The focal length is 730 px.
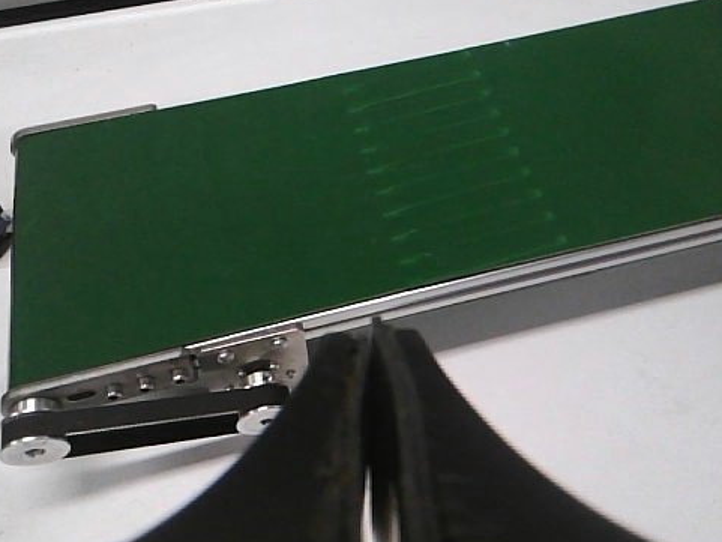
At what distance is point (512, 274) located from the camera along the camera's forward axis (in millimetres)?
346

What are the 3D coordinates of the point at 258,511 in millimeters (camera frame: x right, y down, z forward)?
(-9, 22, 71)

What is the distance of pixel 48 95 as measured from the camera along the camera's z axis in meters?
0.507

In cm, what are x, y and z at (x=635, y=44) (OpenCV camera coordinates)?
(15.8, -13.0, 41.6)

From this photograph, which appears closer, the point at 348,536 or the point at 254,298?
the point at 348,536

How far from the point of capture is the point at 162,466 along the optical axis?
374 millimetres

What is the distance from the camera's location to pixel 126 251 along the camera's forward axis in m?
0.357

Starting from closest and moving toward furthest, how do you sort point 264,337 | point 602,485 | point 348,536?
1. point 348,536
2. point 264,337
3. point 602,485

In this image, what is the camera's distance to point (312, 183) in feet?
1.229

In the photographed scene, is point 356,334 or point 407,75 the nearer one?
point 356,334

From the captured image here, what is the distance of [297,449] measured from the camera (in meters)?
0.083

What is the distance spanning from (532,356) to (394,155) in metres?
0.129

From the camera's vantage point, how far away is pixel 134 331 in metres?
0.334

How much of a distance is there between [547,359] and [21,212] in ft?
0.917

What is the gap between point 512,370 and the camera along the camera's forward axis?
39.2 centimetres

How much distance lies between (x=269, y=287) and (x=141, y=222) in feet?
0.251

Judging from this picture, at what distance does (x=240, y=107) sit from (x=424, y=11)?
207 mm

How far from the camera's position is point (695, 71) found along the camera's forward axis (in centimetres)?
40.3

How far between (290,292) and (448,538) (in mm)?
278

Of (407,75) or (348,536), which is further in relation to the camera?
(407,75)

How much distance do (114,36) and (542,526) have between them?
54.5cm

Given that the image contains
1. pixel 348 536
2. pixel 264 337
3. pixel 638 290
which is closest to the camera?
pixel 348 536

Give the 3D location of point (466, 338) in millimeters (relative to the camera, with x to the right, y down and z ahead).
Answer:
(56, 36, 394)
